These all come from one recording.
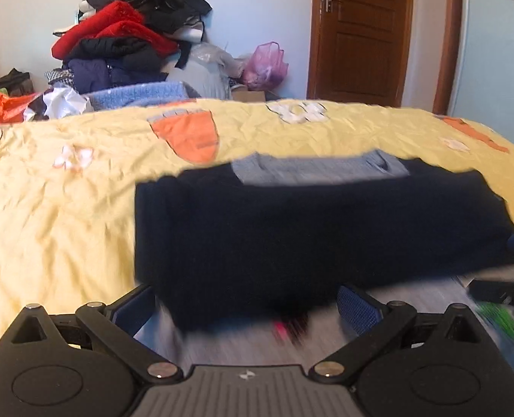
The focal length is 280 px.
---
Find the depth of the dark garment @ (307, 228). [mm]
In camera coordinates, the dark garment @ (307, 228) has a depth of 193 mm.
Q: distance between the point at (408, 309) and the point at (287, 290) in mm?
Straight-line distance, the point at (408, 309) to the point at (287, 290): 78 mm.
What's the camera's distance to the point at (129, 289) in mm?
The camera depth at the point at (129, 289) is 168 mm.
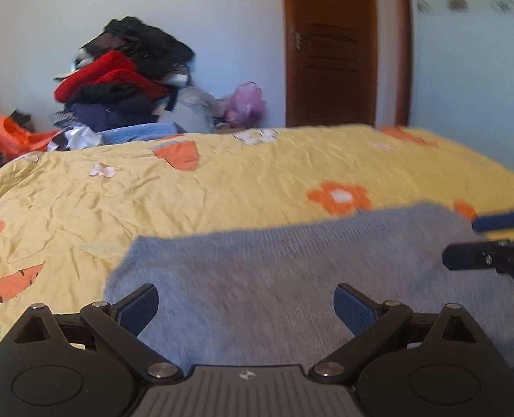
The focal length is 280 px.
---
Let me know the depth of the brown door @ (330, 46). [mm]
The brown door @ (330, 46) has a depth from the camera of 2084 mm.
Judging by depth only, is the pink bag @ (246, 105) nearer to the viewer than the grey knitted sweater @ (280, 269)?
No
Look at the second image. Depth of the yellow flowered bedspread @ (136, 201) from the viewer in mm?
The range from the camera to the yellow flowered bedspread @ (136, 201) is 379 mm.
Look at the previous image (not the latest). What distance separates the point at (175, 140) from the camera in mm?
The distance between the lens and the point at (175, 140) is 338 mm.
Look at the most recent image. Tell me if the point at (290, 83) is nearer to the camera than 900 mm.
No
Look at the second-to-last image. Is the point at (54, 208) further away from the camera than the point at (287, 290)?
Yes
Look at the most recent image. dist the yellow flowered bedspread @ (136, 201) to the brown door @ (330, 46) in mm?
From the yellow flowered bedspread @ (136, 201) to the brown door @ (330, 46) it is 2330 mm.
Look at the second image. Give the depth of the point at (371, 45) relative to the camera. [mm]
Measured from the camera, the point at (371, 45) is 2139 mm away.
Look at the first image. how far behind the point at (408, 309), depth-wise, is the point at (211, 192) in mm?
With the point at (408, 309) set to zero depth, the point at (211, 192) sits at 144 mm.
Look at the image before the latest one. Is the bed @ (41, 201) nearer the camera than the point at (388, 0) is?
Yes
